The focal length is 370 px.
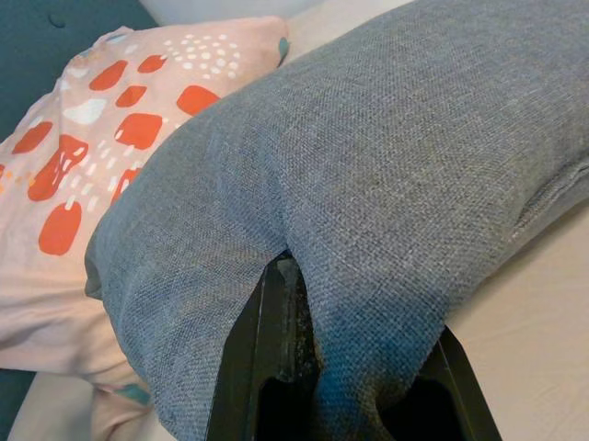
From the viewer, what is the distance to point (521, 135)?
0.300 ft

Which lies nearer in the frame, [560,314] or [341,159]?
[341,159]

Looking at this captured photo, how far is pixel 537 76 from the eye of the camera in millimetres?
108

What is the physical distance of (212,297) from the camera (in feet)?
0.368

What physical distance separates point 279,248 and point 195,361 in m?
0.038

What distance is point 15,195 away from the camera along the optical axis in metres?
0.425

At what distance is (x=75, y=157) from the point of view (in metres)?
0.425

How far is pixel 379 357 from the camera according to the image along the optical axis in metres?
0.061

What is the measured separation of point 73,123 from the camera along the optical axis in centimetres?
46.7

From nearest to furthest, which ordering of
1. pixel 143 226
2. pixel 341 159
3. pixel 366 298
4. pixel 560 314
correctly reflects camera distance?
pixel 366 298, pixel 341 159, pixel 143 226, pixel 560 314

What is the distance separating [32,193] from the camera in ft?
1.368

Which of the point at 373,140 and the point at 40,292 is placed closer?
the point at 373,140

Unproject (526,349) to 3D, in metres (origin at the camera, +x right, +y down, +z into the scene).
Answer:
(0.125, 0.073, 0.203)

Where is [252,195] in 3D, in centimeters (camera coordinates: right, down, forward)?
(-1.3, -0.7, 11.6)

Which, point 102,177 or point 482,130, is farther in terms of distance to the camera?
point 102,177

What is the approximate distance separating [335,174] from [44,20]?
0.777 m

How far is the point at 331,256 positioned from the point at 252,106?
0.292ft

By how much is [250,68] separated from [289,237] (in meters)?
0.540

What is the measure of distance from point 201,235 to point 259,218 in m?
0.029

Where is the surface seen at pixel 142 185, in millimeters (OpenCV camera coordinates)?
(-76, -15, 184)

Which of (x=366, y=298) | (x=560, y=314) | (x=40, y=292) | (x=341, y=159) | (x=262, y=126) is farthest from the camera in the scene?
(x=40, y=292)

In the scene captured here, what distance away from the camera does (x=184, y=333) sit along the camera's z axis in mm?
109

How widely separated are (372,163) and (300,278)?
0.030 m
